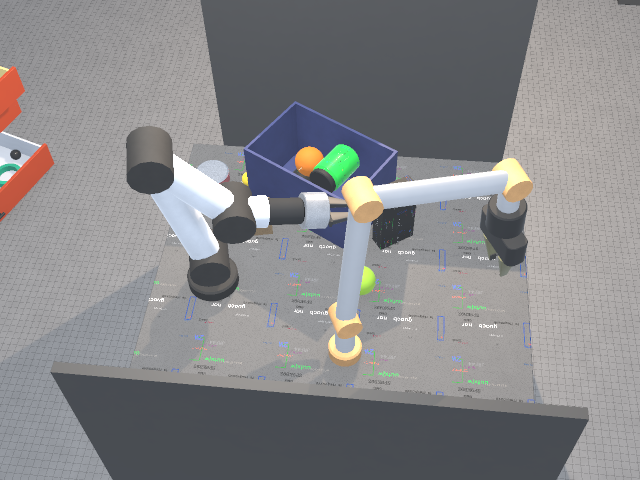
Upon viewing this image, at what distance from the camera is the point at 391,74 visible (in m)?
2.277

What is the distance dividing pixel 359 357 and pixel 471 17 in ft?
3.162

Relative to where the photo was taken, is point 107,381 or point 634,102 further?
point 634,102

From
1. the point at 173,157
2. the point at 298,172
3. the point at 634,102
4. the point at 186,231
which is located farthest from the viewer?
the point at 634,102

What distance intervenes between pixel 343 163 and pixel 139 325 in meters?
1.066

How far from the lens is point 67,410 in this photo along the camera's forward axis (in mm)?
2430

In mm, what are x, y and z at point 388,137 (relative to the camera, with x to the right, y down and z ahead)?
(210, -314, 2471)

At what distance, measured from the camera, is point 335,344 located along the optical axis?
1.706 metres

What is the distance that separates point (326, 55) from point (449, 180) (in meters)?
0.967

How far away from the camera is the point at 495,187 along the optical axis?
56.15 inches

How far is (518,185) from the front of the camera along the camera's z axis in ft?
4.679

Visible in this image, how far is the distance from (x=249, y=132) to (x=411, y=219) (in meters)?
0.822

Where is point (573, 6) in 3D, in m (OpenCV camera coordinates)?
(1.131, -1.042, 3.603)

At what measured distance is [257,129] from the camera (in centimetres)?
250.5

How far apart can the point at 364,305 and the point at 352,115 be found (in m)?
0.794

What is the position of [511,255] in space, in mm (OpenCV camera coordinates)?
(366, 30, 1543)

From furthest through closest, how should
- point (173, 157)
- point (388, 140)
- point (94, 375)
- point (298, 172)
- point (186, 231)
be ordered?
point (388, 140) > point (298, 172) > point (186, 231) > point (173, 157) > point (94, 375)

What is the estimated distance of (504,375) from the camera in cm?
169.9

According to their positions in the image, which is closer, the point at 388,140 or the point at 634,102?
the point at 388,140

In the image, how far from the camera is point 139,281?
272.0 cm

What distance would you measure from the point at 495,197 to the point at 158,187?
2.091 feet

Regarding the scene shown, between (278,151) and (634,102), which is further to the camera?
(634,102)

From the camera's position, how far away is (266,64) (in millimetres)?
2298
